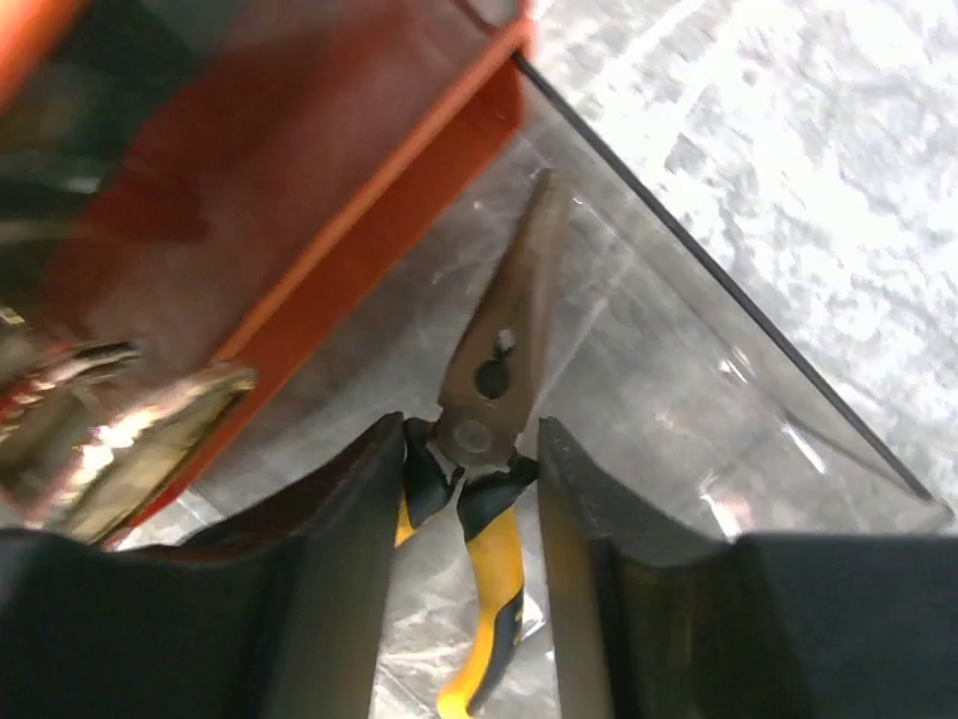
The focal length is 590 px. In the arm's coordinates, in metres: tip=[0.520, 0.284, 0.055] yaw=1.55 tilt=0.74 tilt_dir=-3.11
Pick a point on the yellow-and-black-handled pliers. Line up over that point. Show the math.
Yellow-and-black-handled pliers: pixel (502, 345)
Where the gripper would land: (469, 429)
Error right in the image ≈ 0.010 m
Error up in the image ≈ 0.023 m
Image right, in the arm's axes = (cos(yaw), sin(yaw)) = (cos(1.55), sin(1.55)) = (0.021, 1.000)
Image up, in the arm's axes = (-sin(yaw), cos(yaw)) = (-1.000, 0.021)
Move = error right * image right + error up * image up = 0.010 * (0.021, 1.000) + 0.023 * (-1.000, 0.021) = (-0.023, 0.010) m
Target = tip + move = (0.520, 0.284) + (-0.023, 0.010) = (0.497, 0.294) m
Distance to move = sqrt((-0.023)^2 + 0.010^2) = 0.025 m
Already lined up (within 0.02 m)? 0.025 >= 0.02, so no
